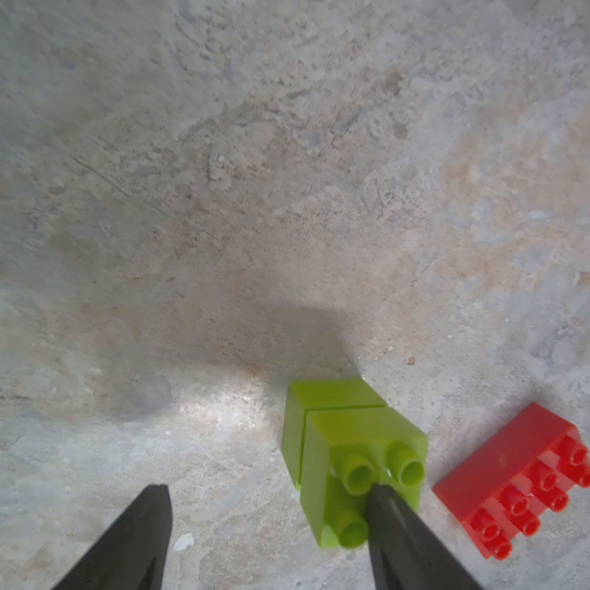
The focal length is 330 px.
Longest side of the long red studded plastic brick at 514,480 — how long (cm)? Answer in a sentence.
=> The actual length of the long red studded plastic brick at 514,480 is close to 6 cm.
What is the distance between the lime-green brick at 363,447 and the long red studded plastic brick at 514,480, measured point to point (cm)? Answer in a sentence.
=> Taking depth into account, the lime-green brick at 363,447 and the long red studded plastic brick at 514,480 are 10 cm apart.
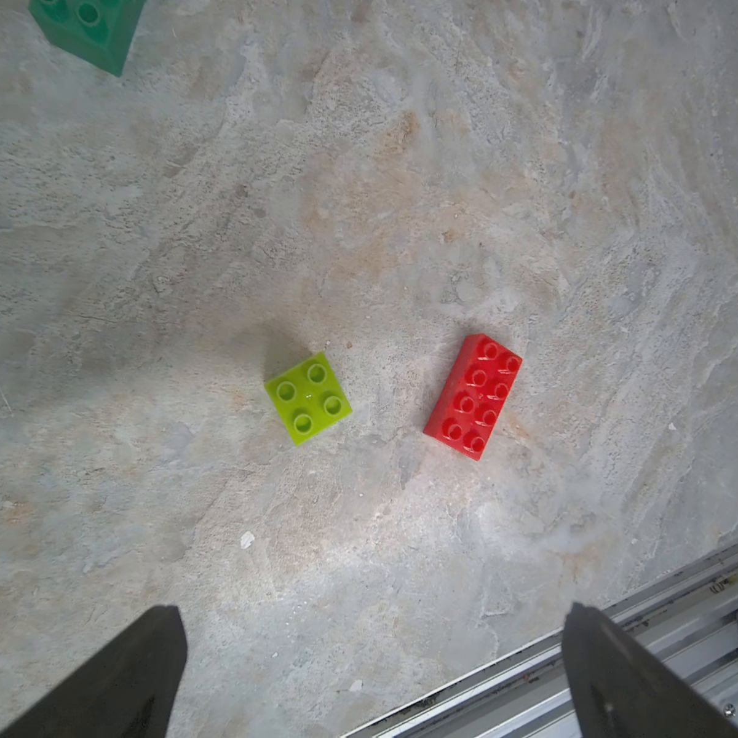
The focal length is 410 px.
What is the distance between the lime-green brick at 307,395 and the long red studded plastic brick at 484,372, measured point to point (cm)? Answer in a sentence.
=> Taking depth into account, the lime-green brick at 307,395 and the long red studded plastic brick at 484,372 are 10 cm apart.
